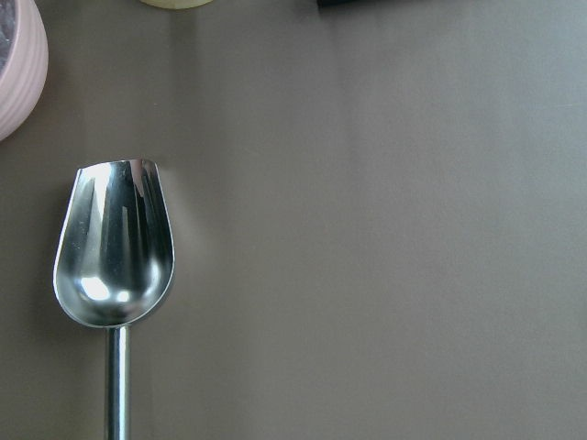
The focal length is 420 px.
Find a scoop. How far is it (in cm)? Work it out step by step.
Position in the image: (116, 243)
Edge pixels: (53, 284), (155, 306)
Span in the image = √((155 - 53)² + (306 - 284)²) = 104 px
Actual span ≈ 8.3 cm
Depth = focal length × actual span / span in the image = 420 × 8.3 / 104 = 33.5 cm
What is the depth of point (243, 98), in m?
0.39
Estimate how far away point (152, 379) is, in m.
0.37
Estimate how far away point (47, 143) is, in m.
0.39
